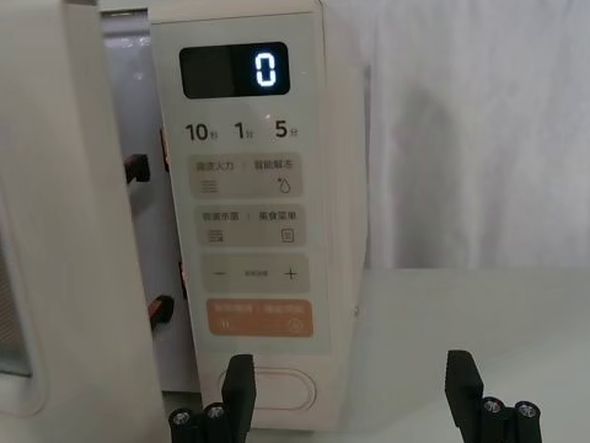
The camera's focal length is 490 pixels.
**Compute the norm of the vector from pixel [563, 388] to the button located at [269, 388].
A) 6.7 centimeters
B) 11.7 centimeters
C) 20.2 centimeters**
C

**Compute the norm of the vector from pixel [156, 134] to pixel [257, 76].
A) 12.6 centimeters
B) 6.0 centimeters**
B

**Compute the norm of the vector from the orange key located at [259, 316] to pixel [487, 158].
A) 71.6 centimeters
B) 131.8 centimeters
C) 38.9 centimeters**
C

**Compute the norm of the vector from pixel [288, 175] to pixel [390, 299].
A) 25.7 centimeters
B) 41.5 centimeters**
A

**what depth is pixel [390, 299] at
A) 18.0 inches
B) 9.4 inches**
A

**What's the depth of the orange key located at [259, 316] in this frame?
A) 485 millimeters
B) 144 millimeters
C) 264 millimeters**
C

